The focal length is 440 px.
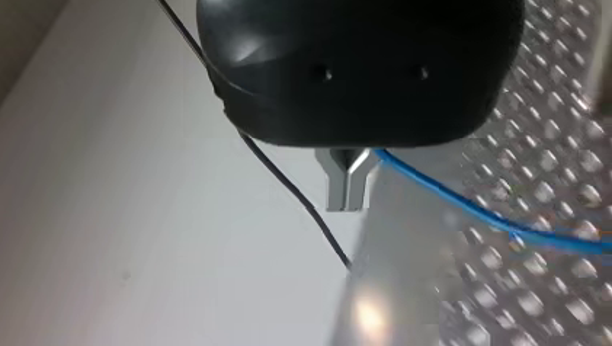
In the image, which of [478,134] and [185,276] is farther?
[185,276]

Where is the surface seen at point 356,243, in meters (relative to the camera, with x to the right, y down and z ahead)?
(0.030, 0.041, 0.257)

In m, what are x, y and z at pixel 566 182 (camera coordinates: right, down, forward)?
(0.135, 0.005, 0.228)

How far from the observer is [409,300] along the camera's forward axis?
228 mm

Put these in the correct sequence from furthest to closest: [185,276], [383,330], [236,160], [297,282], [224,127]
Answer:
[224,127], [236,160], [185,276], [297,282], [383,330]

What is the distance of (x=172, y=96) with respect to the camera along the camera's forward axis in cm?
43.3

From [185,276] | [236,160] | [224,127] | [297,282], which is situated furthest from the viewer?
[224,127]

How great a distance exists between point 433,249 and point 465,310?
3.5cm

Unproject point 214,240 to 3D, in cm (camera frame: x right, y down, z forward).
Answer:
(-6.8, 5.0, 32.7)

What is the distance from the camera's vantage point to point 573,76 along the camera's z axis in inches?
10.09

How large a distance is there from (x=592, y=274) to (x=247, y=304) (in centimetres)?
19.6

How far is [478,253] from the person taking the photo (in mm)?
227

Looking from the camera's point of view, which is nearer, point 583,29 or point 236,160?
point 583,29

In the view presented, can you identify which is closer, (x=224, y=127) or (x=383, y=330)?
(x=383, y=330)

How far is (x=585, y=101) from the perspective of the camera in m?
0.246

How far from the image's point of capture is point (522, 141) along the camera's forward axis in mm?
249

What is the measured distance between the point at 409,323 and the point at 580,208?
10.3 cm

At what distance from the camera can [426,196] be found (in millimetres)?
254

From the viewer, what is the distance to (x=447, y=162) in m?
0.260

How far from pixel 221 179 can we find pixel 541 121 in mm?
223

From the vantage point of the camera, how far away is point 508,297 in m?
0.211

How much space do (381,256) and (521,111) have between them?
4.64 inches

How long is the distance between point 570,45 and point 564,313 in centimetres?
16.2
